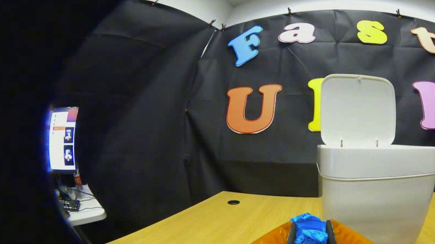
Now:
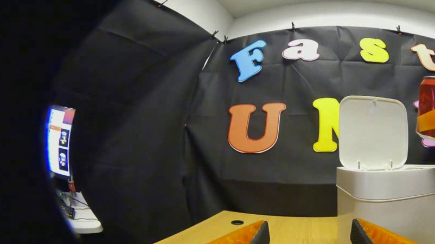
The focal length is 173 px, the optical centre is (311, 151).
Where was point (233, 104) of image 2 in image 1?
[231, 87]
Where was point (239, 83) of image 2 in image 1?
[237, 67]
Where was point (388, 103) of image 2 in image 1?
[373, 81]
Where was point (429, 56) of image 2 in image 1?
[430, 39]
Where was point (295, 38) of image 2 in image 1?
[292, 22]
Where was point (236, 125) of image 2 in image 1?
[234, 107]
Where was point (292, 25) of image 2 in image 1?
[288, 10]
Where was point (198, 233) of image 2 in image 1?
[197, 213]
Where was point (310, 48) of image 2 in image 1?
[306, 31]
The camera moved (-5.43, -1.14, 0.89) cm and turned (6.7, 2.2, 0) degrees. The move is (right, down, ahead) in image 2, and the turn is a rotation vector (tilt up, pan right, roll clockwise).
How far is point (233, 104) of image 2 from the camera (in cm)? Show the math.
Same point in image 1: (231, 87)
Lens distortion: too large to triangulate
Depth by eye: about 84.8 cm
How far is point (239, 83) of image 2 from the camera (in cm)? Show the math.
Same point in image 1: (237, 67)
Lens distortion: too large to triangulate
Depth by eye: about 86.8 cm
